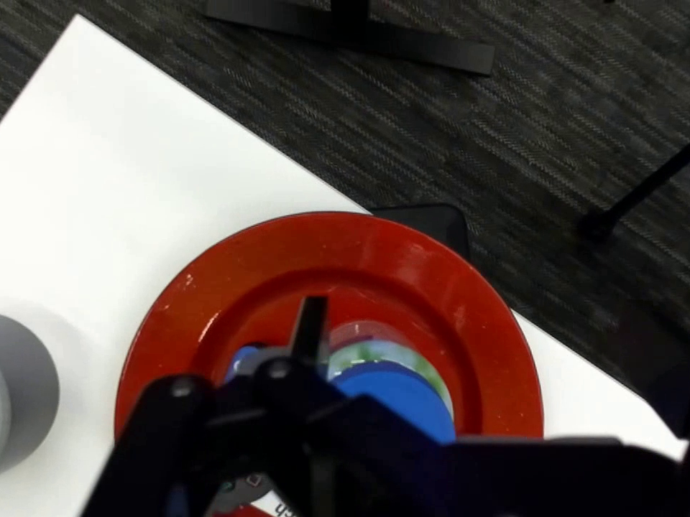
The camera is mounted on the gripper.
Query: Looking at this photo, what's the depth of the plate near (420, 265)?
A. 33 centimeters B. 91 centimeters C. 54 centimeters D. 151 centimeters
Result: A
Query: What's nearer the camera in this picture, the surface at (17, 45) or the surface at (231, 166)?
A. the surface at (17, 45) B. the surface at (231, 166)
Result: B
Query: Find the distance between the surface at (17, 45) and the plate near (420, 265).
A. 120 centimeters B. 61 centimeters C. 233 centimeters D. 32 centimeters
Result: A
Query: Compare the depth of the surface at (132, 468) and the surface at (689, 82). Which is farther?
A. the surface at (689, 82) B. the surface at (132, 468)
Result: A
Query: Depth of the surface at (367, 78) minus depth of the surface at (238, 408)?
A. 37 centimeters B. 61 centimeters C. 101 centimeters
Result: C
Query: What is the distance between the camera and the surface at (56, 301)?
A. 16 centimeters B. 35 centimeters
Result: B
